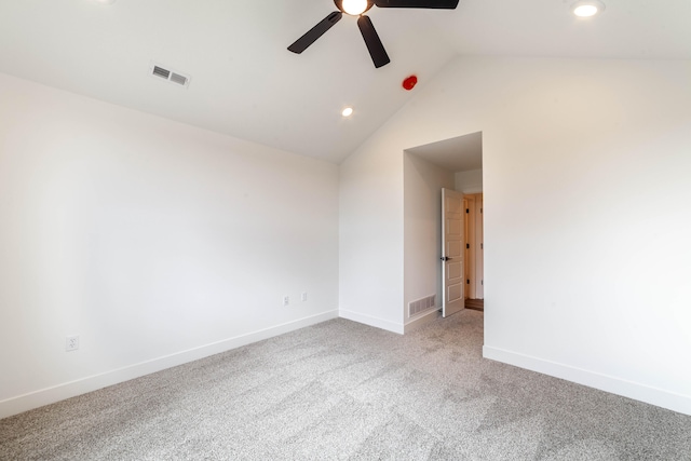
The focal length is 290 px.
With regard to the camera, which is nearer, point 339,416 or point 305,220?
point 339,416

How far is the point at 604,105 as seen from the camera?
2475 mm

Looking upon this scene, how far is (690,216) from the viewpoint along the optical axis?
2.12 metres

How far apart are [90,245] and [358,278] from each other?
3.08 meters

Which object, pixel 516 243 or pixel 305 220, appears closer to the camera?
pixel 516 243

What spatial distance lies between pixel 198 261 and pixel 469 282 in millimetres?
4994

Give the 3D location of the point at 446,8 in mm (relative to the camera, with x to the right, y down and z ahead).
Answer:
(601, -1324, 1721)

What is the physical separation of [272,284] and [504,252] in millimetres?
2731

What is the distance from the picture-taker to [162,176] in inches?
111

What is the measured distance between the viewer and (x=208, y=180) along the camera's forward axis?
3150mm

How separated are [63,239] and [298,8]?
2636mm

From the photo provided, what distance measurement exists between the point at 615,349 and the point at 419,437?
1888 millimetres

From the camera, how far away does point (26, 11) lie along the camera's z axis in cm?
181

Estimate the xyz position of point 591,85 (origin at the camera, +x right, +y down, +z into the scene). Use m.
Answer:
(2.16, -1.27, 2.54)

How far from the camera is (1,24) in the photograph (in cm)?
183

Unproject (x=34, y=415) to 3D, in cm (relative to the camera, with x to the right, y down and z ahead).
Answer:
(-226, 134, 210)

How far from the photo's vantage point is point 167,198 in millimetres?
2859

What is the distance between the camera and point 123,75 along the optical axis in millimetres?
2340

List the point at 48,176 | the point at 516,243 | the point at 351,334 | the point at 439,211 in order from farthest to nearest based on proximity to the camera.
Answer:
the point at 439,211
the point at 351,334
the point at 516,243
the point at 48,176

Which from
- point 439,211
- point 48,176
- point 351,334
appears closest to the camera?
point 48,176

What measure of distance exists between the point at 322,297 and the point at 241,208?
179 centimetres

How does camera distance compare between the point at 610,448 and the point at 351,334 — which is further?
the point at 351,334

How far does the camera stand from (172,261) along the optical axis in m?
2.88
